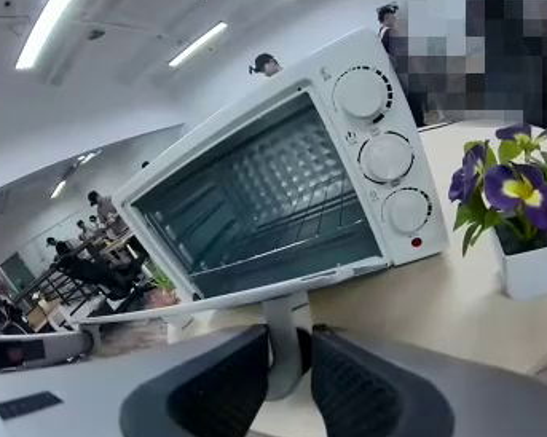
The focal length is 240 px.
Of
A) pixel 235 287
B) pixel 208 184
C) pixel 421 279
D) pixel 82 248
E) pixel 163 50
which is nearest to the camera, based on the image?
pixel 421 279

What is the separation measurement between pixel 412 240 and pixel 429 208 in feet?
0.139

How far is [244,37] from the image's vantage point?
4055 mm

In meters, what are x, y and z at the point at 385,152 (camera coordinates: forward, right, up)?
(0.206, 0.103, 0.061)

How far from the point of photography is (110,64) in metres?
3.332

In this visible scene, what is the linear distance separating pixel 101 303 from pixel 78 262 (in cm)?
78.1

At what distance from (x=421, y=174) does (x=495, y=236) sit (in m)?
0.091

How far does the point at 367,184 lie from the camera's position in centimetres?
23.3

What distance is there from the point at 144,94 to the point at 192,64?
1190 mm

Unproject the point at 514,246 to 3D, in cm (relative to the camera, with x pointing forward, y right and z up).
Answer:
(15.5, 21.0, -2.7)

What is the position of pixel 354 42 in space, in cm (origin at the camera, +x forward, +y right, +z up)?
(17.2, 6.9, 15.3)

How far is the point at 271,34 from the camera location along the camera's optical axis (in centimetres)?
393.7

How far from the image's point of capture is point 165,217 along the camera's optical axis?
0.406m

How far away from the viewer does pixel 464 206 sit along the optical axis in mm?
161

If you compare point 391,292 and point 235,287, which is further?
point 235,287

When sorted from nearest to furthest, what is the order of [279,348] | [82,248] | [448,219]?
[279,348] < [448,219] < [82,248]

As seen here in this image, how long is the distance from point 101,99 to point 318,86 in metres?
4.827

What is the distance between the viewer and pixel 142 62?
3.805m

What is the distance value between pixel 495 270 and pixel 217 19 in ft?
16.674

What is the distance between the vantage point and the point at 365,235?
0.924ft

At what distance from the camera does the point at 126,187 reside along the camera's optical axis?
33.3 cm

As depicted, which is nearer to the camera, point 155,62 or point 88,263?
point 88,263

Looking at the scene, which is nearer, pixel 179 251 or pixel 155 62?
pixel 179 251
